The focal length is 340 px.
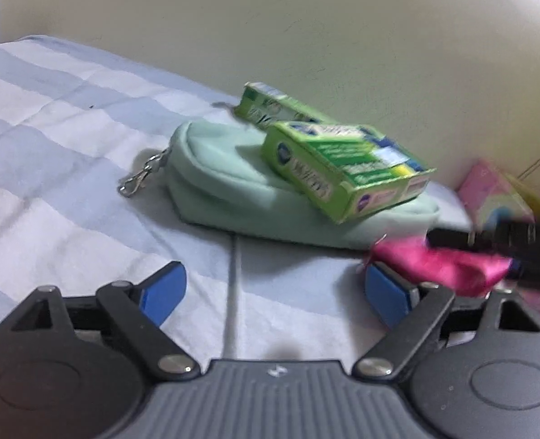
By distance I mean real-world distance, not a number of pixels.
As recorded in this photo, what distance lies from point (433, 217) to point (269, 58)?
0.281m

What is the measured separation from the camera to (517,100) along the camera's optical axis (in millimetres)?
368

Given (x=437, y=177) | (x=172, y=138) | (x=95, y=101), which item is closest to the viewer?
(x=172, y=138)

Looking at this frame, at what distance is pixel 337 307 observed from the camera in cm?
18.8

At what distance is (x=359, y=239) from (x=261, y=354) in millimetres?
107

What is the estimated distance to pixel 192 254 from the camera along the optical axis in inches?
7.21

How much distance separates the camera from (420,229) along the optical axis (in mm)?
238

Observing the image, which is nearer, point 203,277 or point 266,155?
point 203,277

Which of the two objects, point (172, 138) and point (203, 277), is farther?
point (172, 138)

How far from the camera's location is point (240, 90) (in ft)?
1.350

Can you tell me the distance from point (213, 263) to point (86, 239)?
0.072 metres

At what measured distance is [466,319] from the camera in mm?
86

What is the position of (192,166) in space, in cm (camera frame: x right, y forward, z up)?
(-4.4, 18.7, 3.0)

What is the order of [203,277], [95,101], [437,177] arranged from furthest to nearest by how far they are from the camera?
[437,177]
[95,101]
[203,277]

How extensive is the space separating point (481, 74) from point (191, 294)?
44.7 centimetres

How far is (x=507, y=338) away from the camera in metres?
0.063

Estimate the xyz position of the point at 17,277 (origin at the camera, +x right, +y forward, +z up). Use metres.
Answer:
(-0.121, 0.127, -0.030)

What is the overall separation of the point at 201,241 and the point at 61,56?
13.78 inches

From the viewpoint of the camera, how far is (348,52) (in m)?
0.375

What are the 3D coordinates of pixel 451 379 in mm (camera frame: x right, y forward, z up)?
(36, 55, -33)

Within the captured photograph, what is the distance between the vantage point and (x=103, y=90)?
0.986 ft

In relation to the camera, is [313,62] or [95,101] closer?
[95,101]
